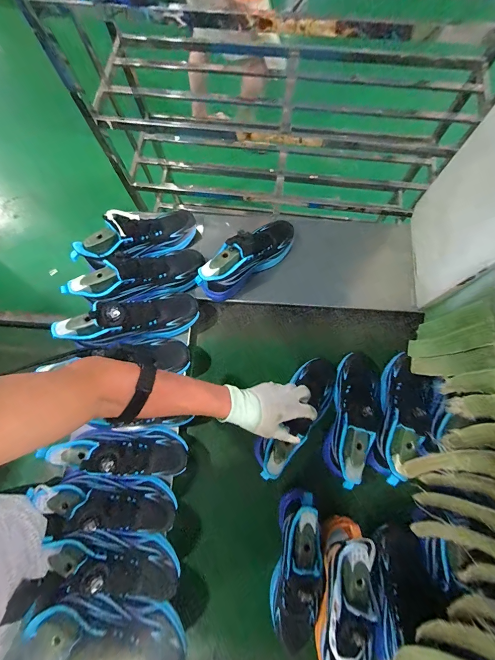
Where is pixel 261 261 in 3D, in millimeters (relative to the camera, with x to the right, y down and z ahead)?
(34, -163, 697)

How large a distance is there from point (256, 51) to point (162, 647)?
1.383 meters

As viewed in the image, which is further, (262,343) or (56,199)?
(56,199)

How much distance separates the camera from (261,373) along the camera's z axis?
0.692m

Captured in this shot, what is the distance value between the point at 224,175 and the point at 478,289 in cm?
93.5

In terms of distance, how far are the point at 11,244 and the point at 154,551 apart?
1844 mm

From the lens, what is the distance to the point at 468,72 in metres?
0.751

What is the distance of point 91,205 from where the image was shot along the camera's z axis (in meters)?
2.096

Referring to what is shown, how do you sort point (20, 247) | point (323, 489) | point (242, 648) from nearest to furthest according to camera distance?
point (242, 648) → point (323, 489) → point (20, 247)

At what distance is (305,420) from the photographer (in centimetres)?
53.7

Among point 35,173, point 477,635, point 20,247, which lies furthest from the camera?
point 35,173

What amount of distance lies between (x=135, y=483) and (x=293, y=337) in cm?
45.5

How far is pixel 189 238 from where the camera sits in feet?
2.433

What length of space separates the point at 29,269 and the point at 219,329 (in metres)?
1.388

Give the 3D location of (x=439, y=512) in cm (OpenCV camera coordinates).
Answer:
(34.2, 32.5, 52.4)

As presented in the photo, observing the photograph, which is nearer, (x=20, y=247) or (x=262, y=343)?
(x=262, y=343)

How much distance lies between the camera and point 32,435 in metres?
0.278

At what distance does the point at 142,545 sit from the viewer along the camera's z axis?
21.87 inches

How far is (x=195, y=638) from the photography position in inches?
23.85

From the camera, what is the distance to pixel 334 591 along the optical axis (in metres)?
0.538

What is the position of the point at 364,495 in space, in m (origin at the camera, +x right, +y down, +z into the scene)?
(0.263, 0.373, 0.662)

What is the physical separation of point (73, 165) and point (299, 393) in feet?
7.572

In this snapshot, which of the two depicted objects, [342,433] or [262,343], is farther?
[262,343]
